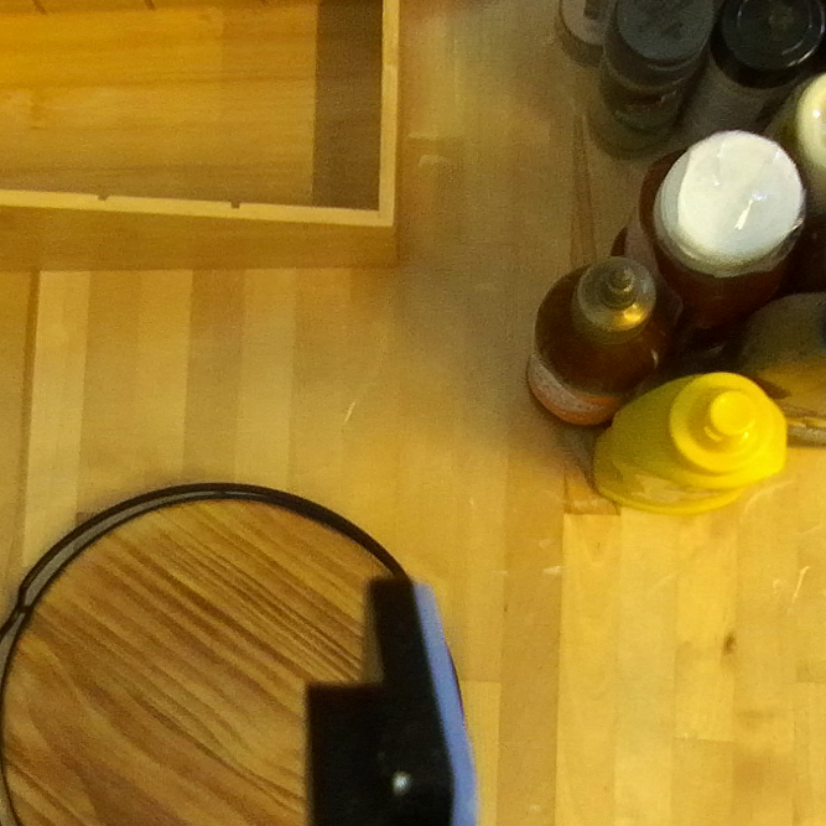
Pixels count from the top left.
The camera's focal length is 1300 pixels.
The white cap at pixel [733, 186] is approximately 5 cm in width.
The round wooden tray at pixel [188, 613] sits 65 cm from the camera.
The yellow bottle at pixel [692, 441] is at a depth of 52 cm.
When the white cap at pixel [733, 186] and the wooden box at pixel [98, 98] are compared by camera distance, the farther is the wooden box.
